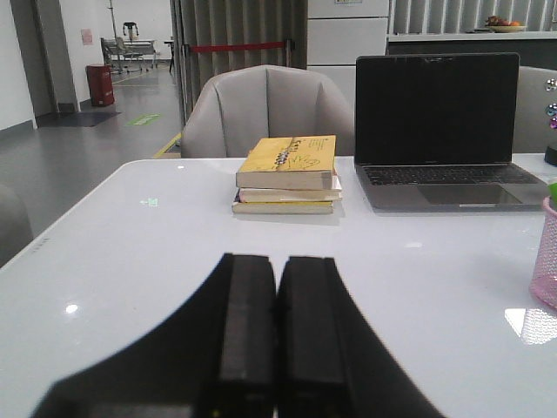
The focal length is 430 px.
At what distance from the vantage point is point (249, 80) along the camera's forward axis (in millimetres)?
1170

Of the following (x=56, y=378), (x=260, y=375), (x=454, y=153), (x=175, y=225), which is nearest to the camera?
(x=260, y=375)

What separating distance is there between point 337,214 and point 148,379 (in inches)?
23.00

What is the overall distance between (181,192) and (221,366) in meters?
0.687

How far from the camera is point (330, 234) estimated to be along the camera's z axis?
1.902ft

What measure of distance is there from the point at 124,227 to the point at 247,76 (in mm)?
683

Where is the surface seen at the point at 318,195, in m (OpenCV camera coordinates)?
(0.060, 0.009, 0.641)

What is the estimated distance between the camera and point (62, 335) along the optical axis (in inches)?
15.71

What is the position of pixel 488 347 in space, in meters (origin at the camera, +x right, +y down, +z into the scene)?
(0.182, 0.137, 0.374)

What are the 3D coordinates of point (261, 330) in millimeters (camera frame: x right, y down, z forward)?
(-4, 28, 86)

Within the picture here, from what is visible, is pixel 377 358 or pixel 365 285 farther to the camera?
pixel 365 285

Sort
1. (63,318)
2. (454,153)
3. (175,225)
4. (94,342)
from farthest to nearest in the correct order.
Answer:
(454,153) → (175,225) → (63,318) → (94,342)

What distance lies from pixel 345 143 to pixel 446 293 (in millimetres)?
687

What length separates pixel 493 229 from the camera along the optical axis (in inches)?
22.94

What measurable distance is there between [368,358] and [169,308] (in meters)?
0.390

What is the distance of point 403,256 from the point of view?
52.1cm

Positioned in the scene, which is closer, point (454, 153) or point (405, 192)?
point (405, 192)

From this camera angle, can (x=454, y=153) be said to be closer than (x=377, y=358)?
No

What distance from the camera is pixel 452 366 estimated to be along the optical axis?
0.354 meters

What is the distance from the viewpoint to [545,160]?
0.869 m

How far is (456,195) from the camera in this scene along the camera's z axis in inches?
26.72

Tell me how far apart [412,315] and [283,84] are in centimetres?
87.4

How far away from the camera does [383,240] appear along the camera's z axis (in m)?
0.560
